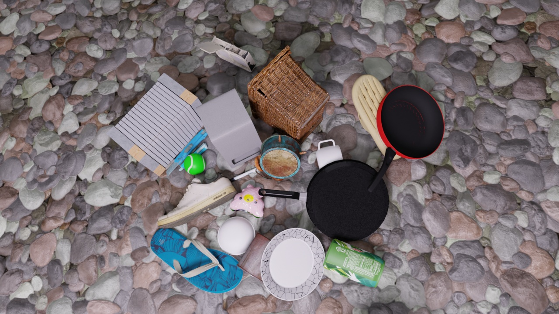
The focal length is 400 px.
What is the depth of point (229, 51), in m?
1.228
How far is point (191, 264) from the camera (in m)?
1.088
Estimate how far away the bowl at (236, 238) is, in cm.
113.4
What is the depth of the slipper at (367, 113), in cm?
117.0
